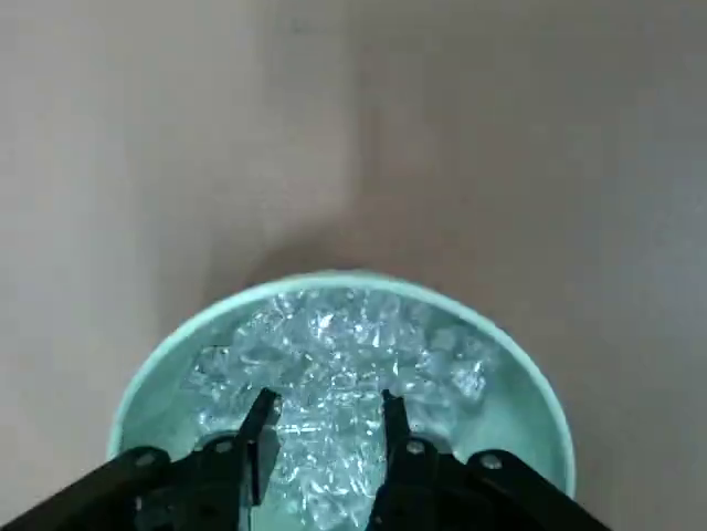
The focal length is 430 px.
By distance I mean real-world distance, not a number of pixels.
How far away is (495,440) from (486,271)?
0.208 ft

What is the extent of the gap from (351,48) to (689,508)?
23.9 centimetres

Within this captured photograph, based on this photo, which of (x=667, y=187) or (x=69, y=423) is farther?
(x=69, y=423)

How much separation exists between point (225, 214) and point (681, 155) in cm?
17.0

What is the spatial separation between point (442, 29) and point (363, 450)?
0.16 meters

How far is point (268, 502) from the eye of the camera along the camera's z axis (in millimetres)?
170

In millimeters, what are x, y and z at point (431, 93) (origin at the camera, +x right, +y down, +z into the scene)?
(27, -63, 151)

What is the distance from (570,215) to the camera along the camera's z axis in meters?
0.16

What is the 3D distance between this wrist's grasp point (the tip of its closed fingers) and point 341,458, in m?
0.03

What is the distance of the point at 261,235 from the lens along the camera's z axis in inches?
6.47

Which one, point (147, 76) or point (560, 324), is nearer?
point (147, 76)

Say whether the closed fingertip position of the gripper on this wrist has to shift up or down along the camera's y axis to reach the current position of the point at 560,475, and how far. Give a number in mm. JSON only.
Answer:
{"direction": "down", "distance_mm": 20}

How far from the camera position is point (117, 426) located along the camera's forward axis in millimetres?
131

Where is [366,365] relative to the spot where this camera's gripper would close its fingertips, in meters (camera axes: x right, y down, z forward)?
(0.012, -0.015, 0.007)

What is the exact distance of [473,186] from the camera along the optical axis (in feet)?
0.52

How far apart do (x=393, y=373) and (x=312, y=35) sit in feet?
0.41

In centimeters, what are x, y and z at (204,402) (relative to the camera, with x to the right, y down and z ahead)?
(-5.7, 4.9, 16.2)

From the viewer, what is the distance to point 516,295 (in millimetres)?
170

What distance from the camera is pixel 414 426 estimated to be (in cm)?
16.7

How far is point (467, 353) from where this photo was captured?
157 mm

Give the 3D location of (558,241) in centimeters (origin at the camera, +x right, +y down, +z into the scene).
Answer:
(7.8, -1.2, 16.4)

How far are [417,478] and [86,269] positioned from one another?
0.15 meters

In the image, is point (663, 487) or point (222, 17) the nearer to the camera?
point (222, 17)

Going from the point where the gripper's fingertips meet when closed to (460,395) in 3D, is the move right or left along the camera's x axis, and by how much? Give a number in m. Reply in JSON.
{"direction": "right", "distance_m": 0.048}

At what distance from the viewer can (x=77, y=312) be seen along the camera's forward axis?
171mm
